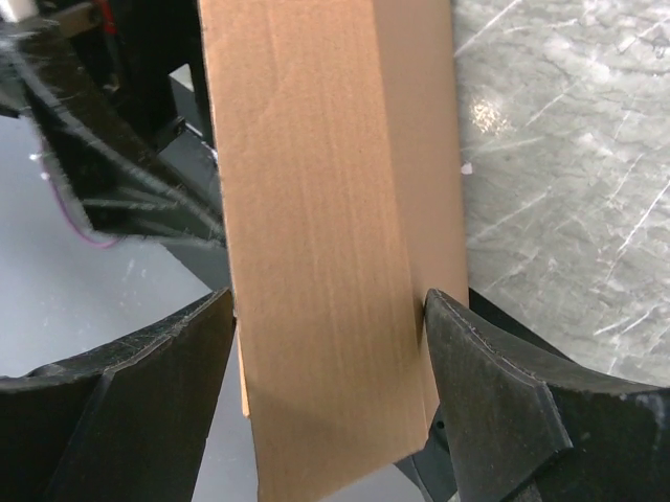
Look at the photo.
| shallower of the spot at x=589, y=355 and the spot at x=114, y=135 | the spot at x=114, y=135 |
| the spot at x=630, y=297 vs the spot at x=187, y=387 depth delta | 166 millimetres |
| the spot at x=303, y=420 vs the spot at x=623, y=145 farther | the spot at x=623, y=145 |
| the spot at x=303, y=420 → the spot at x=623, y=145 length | 275 millimetres |
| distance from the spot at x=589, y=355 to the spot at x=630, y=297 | 47 millimetres |
